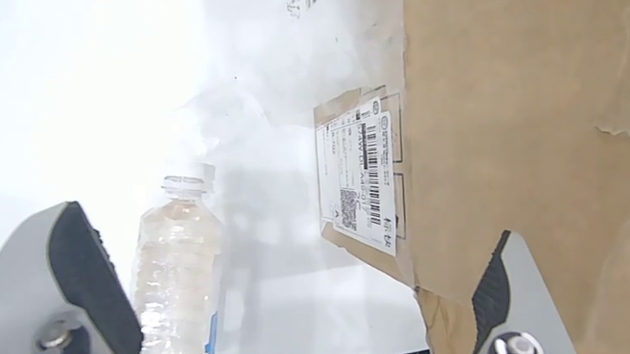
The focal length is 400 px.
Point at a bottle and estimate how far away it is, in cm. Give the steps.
Position in the image: (180, 240)
Opposite edges: (134, 286), (217, 292)
Size in the image = √((217 − 134)² + (292 − 286)²) = 83 px
Actual size ≈ 6.5 cm
Distance = focal length × actual size ÷ size in the image = 400 × 6.5 ÷ 83 = 31.3 cm
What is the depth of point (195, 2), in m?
0.302
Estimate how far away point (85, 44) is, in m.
0.288
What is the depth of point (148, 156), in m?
0.309
